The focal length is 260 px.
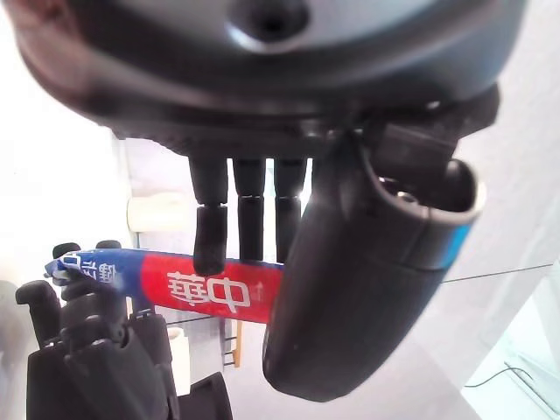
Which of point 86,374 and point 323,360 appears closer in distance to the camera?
point 323,360

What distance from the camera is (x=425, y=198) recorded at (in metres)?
0.055

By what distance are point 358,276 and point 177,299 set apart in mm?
100

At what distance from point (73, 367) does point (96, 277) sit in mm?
47

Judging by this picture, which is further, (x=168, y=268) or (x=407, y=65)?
(x=168, y=268)

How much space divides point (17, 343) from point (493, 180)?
3.707 ft

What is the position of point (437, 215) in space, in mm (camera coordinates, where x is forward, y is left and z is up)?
(52, -31, 0)

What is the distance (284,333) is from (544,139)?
1.191m

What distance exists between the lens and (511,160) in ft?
2.768

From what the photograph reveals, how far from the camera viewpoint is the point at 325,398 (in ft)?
0.300

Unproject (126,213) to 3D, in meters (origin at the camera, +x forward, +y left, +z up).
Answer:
(0.565, 0.327, 0.009)

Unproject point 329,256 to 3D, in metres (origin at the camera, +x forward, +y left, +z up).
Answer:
(0.062, -0.011, -0.009)

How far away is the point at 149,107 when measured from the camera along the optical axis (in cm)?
5.3

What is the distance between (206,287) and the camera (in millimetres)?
120

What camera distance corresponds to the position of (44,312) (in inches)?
6.16

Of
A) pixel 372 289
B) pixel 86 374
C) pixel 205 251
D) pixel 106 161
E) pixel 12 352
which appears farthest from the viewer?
pixel 106 161

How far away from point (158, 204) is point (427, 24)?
1.953ft

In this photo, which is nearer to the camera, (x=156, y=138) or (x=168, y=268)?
(x=156, y=138)

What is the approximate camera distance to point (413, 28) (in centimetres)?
4.0

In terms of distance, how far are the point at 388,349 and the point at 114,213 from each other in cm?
56.3

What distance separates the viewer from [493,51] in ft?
0.138

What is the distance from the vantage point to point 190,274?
12.4cm

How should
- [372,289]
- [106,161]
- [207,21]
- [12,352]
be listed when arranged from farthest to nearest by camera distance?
[106,161]
[12,352]
[372,289]
[207,21]
